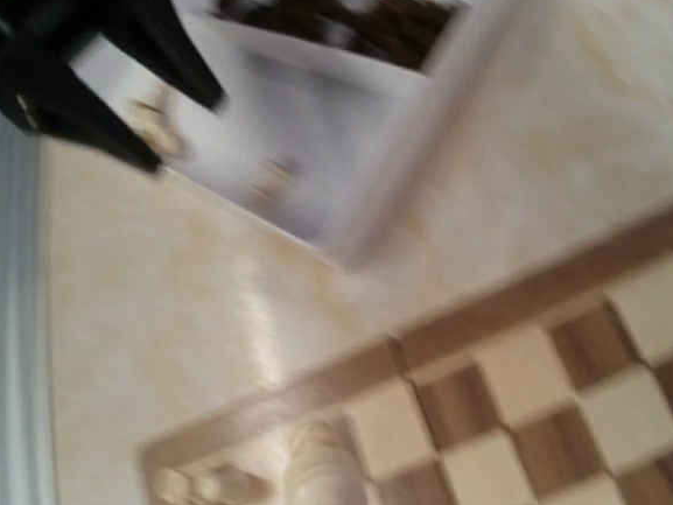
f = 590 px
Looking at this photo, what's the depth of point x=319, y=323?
That's 29.7 centimeters.
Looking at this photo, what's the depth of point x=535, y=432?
That's 21.7 centimeters.
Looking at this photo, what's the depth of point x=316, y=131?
That's 33.7 centimeters.
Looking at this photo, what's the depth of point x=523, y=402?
That's 22.2 centimeters.
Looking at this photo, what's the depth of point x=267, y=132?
That's 35.1 centimeters.
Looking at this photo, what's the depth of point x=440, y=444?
That's 22.8 centimeters.
